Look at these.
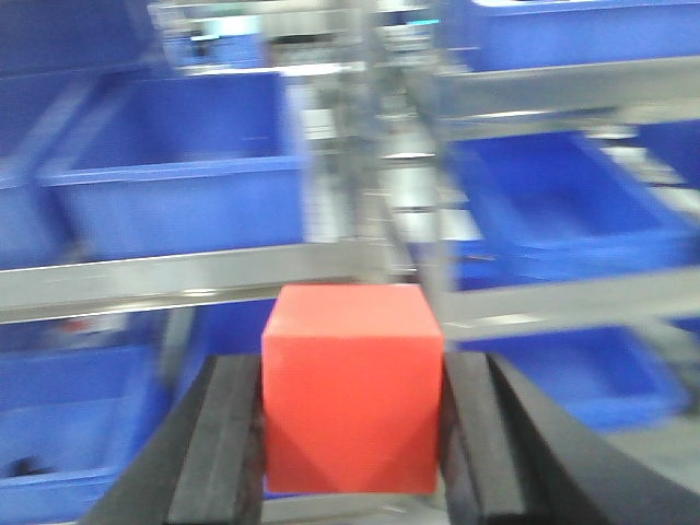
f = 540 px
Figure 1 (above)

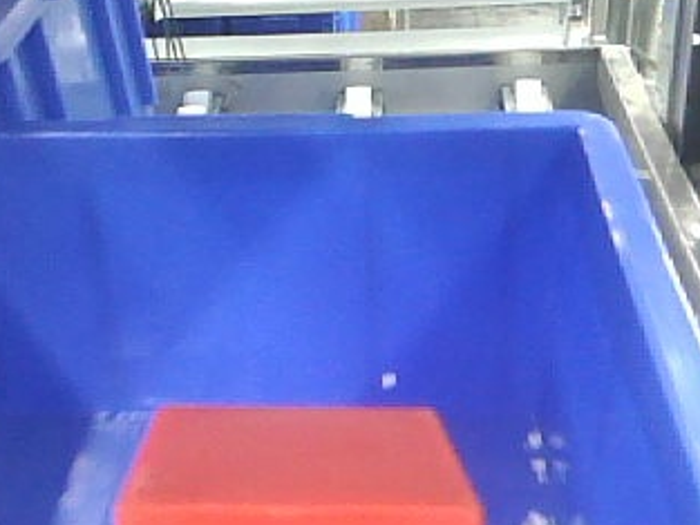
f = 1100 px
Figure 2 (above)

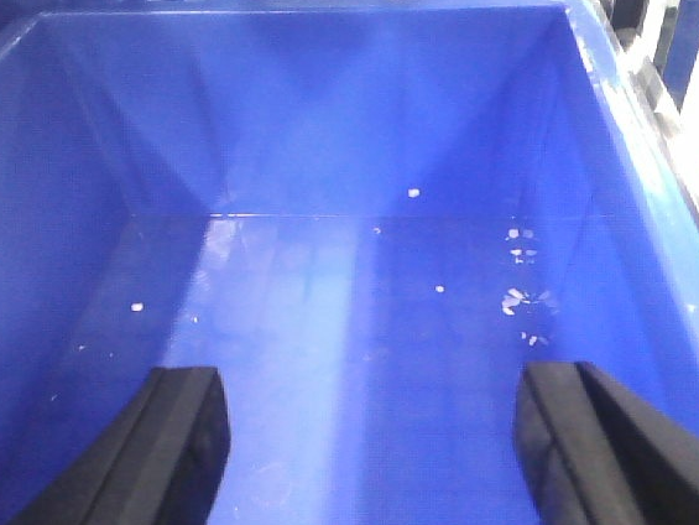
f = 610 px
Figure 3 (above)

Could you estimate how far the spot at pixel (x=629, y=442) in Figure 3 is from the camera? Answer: 3.4 inches.
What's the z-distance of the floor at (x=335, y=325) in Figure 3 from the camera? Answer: 16.6 inches.
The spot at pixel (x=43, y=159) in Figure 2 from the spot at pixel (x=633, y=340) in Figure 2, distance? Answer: 11.9 inches.
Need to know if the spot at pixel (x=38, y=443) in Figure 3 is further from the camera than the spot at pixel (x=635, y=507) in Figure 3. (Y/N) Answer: Y.
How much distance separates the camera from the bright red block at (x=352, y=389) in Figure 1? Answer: 4.0 inches.
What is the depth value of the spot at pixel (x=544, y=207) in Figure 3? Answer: 16.1 inches.
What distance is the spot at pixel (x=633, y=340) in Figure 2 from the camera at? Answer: 15.3 inches.
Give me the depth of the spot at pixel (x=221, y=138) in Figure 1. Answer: 47.5 inches.
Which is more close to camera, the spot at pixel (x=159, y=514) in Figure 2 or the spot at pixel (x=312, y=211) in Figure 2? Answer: The spot at pixel (x=159, y=514) in Figure 2.
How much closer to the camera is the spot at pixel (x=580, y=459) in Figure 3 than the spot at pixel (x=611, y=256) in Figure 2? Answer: 13.6 inches.
